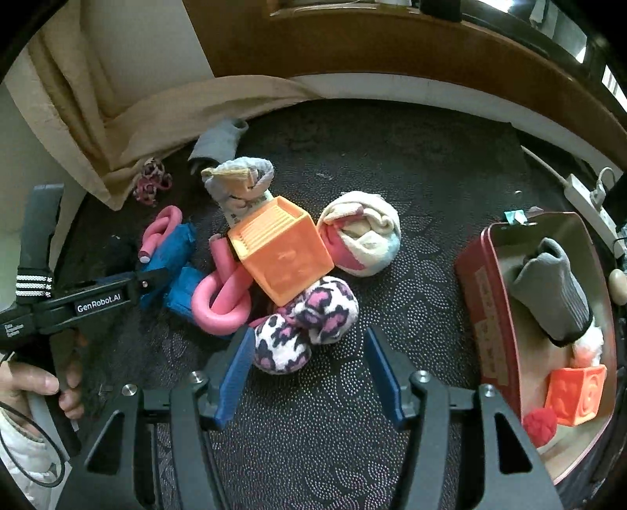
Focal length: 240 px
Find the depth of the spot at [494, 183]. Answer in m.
About 0.216 metres.
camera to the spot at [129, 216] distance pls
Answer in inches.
About 11.4 inches.
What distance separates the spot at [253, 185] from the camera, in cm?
About 17.0 centimetres.
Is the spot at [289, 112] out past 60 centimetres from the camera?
Nope.
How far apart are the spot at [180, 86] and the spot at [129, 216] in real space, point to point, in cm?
About 22.3 centimetres.
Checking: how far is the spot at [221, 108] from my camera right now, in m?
About 0.285 metres.
